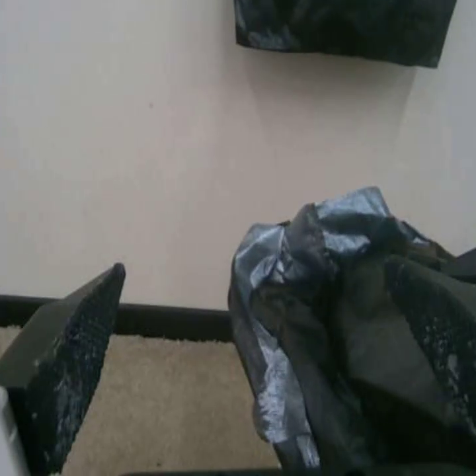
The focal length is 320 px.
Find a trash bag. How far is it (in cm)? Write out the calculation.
Position in the image: (402, 32)
Edge pixels: (236, 33), (445, 33)
Size in the image = 445 − 236 = 209 px
Real size ≈ 27.7 cm
Distance from the camera = focal length × real size / size in the image = 320 × 27.7 / 209 = 42.4 cm
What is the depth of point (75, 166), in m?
0.50
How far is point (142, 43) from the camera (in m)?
0.43
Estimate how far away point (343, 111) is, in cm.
50.0
